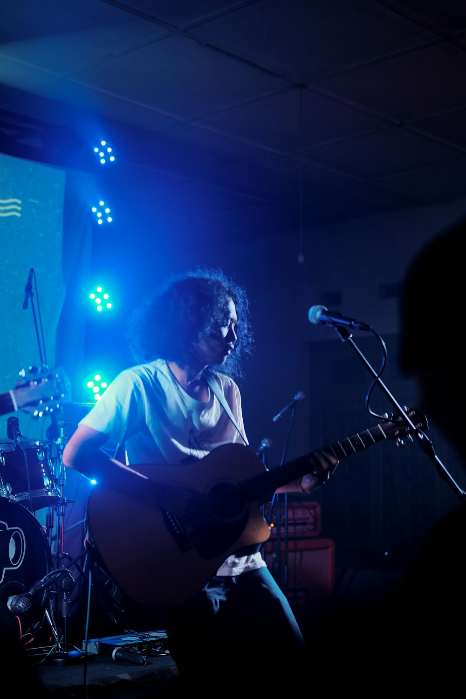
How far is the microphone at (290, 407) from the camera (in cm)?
528.1
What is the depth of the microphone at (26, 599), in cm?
432.8
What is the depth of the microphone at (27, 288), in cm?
494.9
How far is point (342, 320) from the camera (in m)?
2.66
